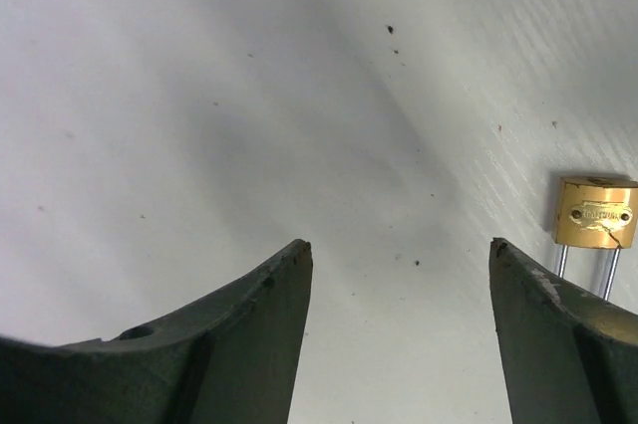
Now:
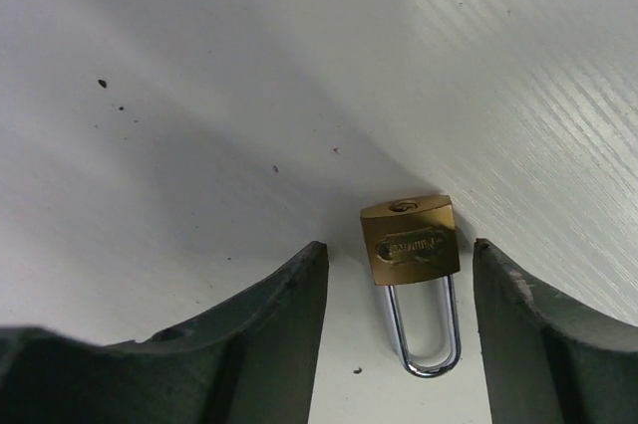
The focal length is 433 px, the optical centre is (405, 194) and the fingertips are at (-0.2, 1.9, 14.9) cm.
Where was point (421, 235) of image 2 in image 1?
[611, 208]
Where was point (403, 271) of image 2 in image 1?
[586, 235]
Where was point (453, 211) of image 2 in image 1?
out of view
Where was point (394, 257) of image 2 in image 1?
[584, 221]
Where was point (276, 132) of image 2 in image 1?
[510, 98]
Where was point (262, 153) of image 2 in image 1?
[492, 114]
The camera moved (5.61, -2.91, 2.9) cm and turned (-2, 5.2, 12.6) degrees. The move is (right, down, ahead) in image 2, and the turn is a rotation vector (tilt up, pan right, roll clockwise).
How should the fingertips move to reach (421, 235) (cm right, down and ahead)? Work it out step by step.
Match in image 1: (611, 208)
Lens distortion: small
Without the rotation = (611, 208) rotated by (2, -5.2, -12.6) degrees = (562, 153)
Shift in x = 562 - 421 = 141 px
Pixels from centre = 562 - 405 = 157 px
Depth = (focal length × move right - pixels from centre × move ahead) / shift = (433 × 5.61 - 157 × 2.9) / 141 = (2429.13 - 455.3) / 141 = 1973.83 / 141 = 14.0 cm
Right of the camera = (x - centre x) × depth / focal length = (421 - 405) × 14.0 / 433 = 0.5 cm
Down from the camera = (y - centre y) × depth / focal length = (235 - 194) × 14.0 / 433 = 1.3 cm
From the fingertips = (right, down, depth) - fingertips = (0.5, 1.3, 14.0) - (-0.2, 1.9, 14.9) = (0.7, -0.6, -0.9) cm
If I closed now, would that point be between the fingertips? maybe
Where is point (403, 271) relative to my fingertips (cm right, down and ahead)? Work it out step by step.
Match in image 1: (586, 235)
Lens distortion: small
Without the rotation = (586, 235) rotated by (2, -5.2, -12.6) degrees = (544, 184)
Shift in x = 544 - 403 = 141 px
Pixels from centre = 544 - 405 = 139 px
Depth = (focal length × move right - pixels from centre × move ahead) / shift = (433 × 5.61 - 139 × 2.9) / 141 = (2429.13 - 403.1) / 141 = 2026.03 / 141 = 14.4 cm
Right of the camera = (x - centre x) × depth / focal length = (403 - 405) × 14.4 / 433 = -0.1 cm
Down from the camera = (y - centre y) × depth / focal length = (271 - 194) × 14.4 / 433 = 2.6 cm
From the fingertips = (right, down, depth) - fingertips = (-0.1, 2.6, 14.4) - (-0.2, 1.9, 14.9) = (0.1, 0.7, -0.5) cm
If I closed now, would that point be between the fingertips? yes
